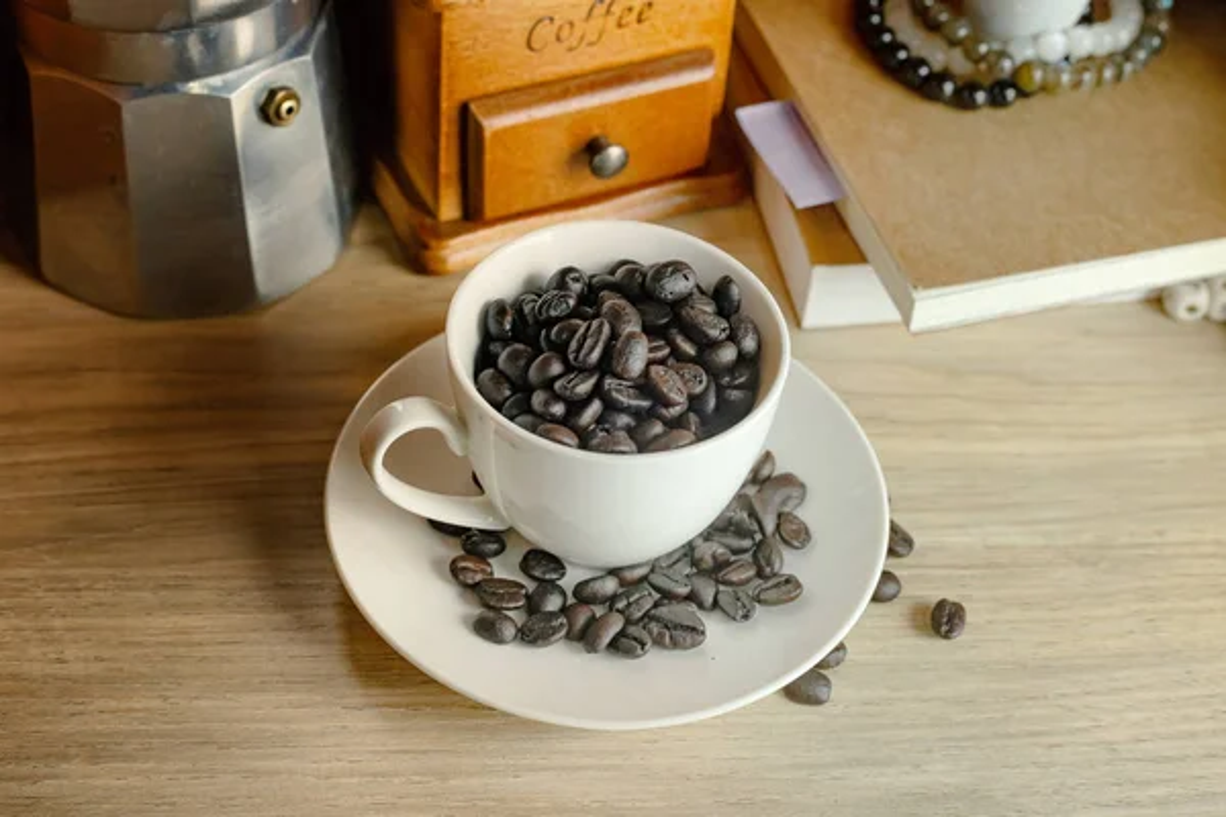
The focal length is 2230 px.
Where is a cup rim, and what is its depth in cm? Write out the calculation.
Pixel: (603, 456)
Opposite edges: (444, 329), (787, 354)
Span in pixels = sqrt((787 - 444)^2 + (354 - 329)^2) = 344 px
Actual span ≈ 8.6 cm
Distance = focal length * actual span / span in pixels = 2230 * 8.6 / 344 = 55.8 cm
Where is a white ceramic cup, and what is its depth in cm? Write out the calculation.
Pixel: (562, 474)
Opposite edges: (387, 495), (787, 335)
Span in pixels = sqrt((787 - 387)^2 + (495 - 335)^2) = 431 px
Actual span ≈ 10.6 cm
Distance = focal length * actual span / span in pixels = 2230 * 10.6 / 431 = 54.8 cm
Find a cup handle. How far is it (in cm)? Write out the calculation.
Pixel: (413, 495)
Opposite edges: (381, 409), (487, 530)
Span in pixels = sqrt((487 - 381)^2 + (530 - 409)^2) = 161 px
Actual span ≈ 4.0 cm
Distance = focal length * actual span / span in pixels = 2230 * 4.0 / 161 = 55.4 cm
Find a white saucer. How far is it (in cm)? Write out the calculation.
Pixel: (562, 668)
Opposite edges: (338, 570), (873, 579)
Span in pixels = sqrt((873 - 338)^2 + (579 - 570)^2) = 535 px
Actual span ≈ 13.4 cm
Distance = focal length * actual span / span in pixels = 2230 * 13.4 / 535 = 55.9 cm
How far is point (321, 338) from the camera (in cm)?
64.7
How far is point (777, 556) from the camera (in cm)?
57.4
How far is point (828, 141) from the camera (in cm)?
66.2
